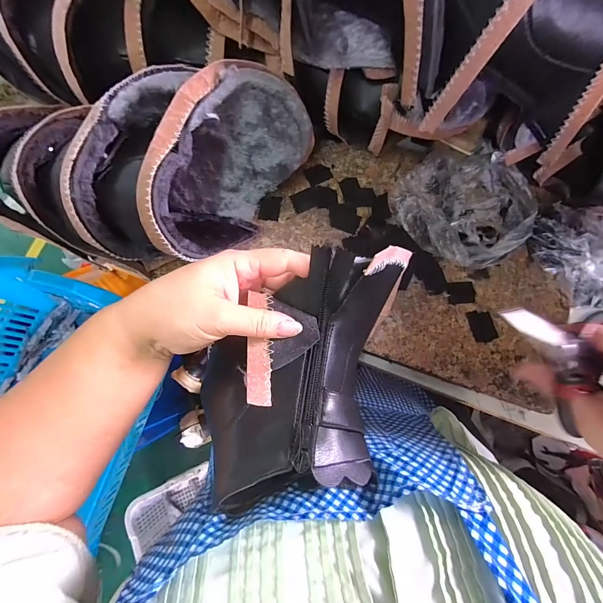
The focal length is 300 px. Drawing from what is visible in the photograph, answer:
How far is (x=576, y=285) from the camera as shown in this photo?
15.22 inches

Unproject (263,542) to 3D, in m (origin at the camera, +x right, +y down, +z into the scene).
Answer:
(-0.022, 0.140, 0.174)

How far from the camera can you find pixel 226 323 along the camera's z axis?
7.34 inches

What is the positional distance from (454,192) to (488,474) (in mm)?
323

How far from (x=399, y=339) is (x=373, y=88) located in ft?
0.957

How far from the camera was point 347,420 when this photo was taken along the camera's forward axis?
20.8 cm

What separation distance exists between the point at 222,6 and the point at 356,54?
0.134 meters

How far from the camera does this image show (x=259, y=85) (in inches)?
11.34

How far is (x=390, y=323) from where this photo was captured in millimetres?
379

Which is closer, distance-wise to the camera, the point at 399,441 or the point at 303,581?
the point at 303,581

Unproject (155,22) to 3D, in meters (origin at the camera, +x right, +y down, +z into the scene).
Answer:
(-0.147, -0.282, 0.303)

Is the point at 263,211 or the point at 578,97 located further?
the point at 263,211

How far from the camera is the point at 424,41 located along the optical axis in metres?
0.250

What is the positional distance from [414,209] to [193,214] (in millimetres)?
277

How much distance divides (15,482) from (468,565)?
28.4 centimetres

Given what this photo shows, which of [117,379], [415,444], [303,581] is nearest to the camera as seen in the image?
[303,581]

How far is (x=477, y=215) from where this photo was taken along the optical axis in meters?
0.409

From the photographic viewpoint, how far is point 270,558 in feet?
0.551

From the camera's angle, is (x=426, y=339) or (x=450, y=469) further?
(x=426, y=339)

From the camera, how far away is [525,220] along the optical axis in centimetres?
38.3

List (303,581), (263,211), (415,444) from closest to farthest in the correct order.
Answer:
(303,581)
(415,444)
(263,211)

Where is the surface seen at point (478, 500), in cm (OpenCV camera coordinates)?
(11.3, 12.7, 19.1)

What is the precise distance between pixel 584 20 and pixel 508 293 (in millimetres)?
264
